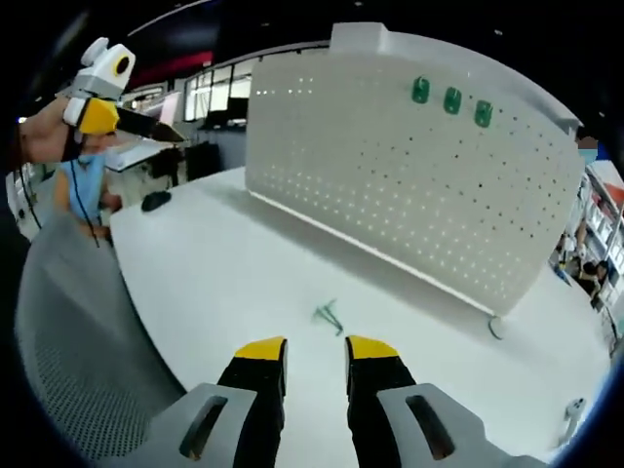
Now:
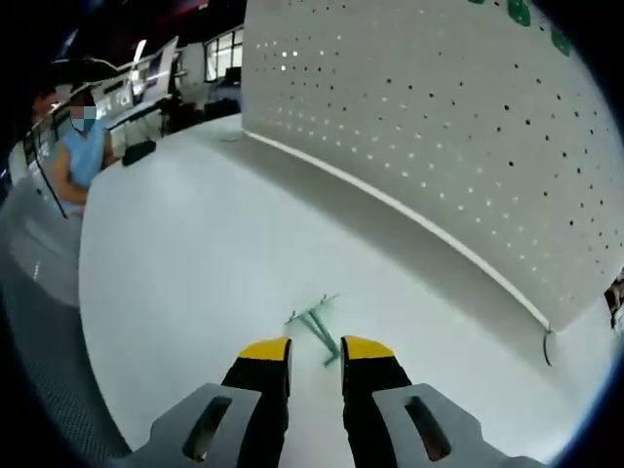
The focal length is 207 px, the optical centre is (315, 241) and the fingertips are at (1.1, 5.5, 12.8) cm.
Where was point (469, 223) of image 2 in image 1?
[426, 260]
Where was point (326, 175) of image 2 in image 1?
[319, 230]
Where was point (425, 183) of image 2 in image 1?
[395, 238]
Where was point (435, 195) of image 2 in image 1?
[402, 245]
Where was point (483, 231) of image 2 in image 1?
[435, 263]
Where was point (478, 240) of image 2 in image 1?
[433, 269]
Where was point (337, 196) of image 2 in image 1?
[331, 246]
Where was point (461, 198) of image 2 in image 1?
[420, 245]
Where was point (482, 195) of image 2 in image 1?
[433, 241]
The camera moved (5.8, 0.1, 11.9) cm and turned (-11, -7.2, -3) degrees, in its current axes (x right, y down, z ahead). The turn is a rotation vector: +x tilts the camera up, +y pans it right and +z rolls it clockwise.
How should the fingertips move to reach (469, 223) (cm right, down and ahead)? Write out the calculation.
In image 1: (426, 260)
Lens distortion: too large to triangulate
Depth by eye ≈ 18.9 cm
Right of the camera ≈ 17.6 cm
Down from the camera ≈ -2.0 cm
Offset = (right, down, depth) - fingertips = (17.6, -2.0, 18.9) - (1.1, 5.5, 12.8) = (16.5, -7.5, 6.1) cm
If I closed now, would that point be between the fingertips? no
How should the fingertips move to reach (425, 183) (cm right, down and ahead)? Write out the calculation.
In image 1: (395, 238)
Lens distortion: too large to triangulate
Depth by eye ≈ 20.8 cm
Right of the camera ≈ 12.6 cm
Down from the camera ≈ -6.6 cm
Offset = (right, down, depth) - fingertips = (12.6, -6.6, 20.8) - (1.1, 5.5, 12.8) = (11.5, -12.1, 8.0) cm
If I closed now, would that point be between the fingertips? no
